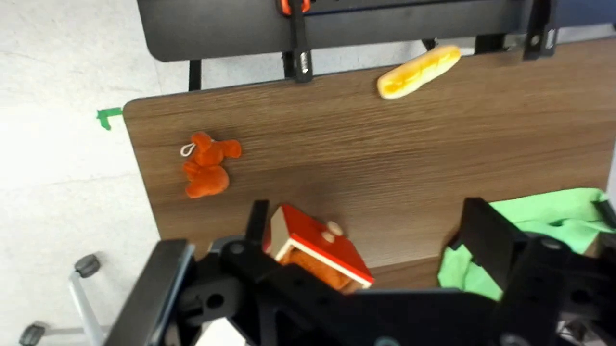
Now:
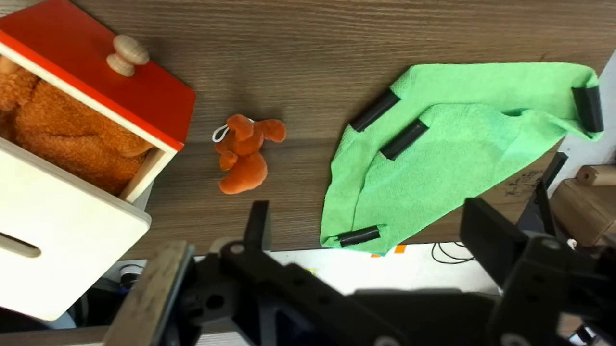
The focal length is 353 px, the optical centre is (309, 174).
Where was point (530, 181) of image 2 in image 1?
hidden
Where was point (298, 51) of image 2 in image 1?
[411, 209]
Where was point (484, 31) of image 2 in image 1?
[522, 179]
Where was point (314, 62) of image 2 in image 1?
[421, 213]
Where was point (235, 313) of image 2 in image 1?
on the gripper
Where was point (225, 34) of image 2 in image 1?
[370, 207]
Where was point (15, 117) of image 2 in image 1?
hidden
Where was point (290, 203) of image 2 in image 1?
hidden
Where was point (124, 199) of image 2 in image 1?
hidden
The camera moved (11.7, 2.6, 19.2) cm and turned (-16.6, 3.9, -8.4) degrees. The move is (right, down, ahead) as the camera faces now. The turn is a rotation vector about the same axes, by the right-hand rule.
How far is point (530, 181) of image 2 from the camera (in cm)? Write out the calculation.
In image 1: hidden, so can't triangulate
Estimated depth ≈ 39.9 cm
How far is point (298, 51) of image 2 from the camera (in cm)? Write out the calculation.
In image 1: (411, 209)
Lens distortion: small
Without the rotation = (411, 209) rotated by (16.6, -3.9, 8.4) degrees = (387, 119)
Parallax in x = 387 - 298 = 89 px
Pixels from centre = 387 - 309 = 78 px
Depth = (focal length * move right - pixels from centre * move ahead) / parallax = (353 * 11.7 - 78 * 19.2) / 89 = (4130.1 - 1497.6) / 89 = 2632.5 / 89 = 29.6 cm
